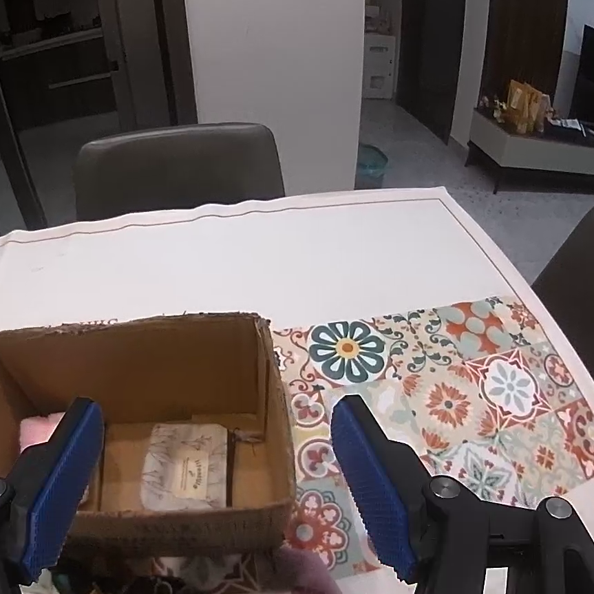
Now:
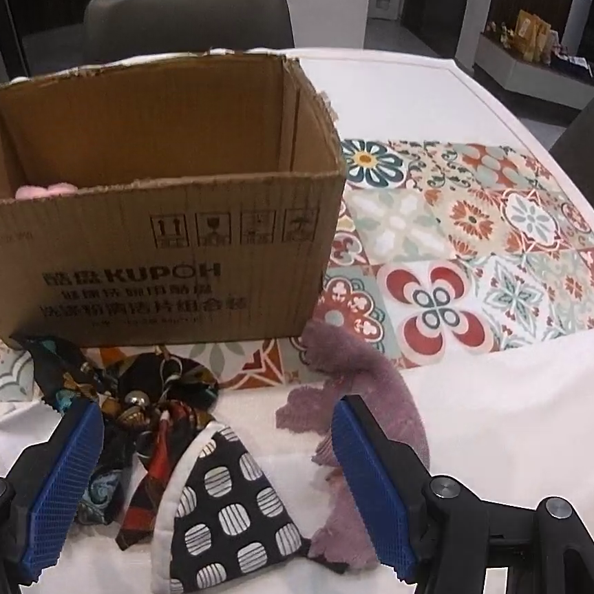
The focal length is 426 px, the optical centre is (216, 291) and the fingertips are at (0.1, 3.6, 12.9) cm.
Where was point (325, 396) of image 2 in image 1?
out of view
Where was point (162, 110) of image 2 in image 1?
[146, 358]
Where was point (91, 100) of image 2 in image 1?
[79, 349]
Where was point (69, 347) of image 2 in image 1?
[81, 578]
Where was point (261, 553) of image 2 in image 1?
out of view
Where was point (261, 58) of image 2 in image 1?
[234, 318]
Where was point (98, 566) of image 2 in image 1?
out of view
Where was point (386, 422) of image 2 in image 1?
out of view
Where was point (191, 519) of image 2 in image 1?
out of view
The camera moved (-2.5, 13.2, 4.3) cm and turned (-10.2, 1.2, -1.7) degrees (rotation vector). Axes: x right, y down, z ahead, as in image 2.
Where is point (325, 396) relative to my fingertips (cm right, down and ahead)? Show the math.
In image 1: out of view, so can't triangulate
Depth by eye ≈ 26.1 cm
Right of the camera ≈ 7.0 cm
Down from the camera ≈ 6.7 cm
From the fingertips = (right, down, depth) − fingertips = (7.0, 6.7, 26.1) − (0.1, 3.6, 12.9) = (6.9, 3.1, 13.2) cm
Between the fingers? no
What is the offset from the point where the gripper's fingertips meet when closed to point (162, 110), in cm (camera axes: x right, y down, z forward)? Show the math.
In image 1: (146, 358)
Lens distortion: too large to triangulate
Depth by eye ≈ 30.6 cm
Right of the camera ≈ -4.2 cm
Down from the camera ≈ -14.0 cm
From the fingertips = (right, down, depth) − fingertips = (-4.2, -14.0, 30.6) − (0.1, 3.6, 12.9) = (-4.3, -17.6, 17.7) cm
Between the fingers? no
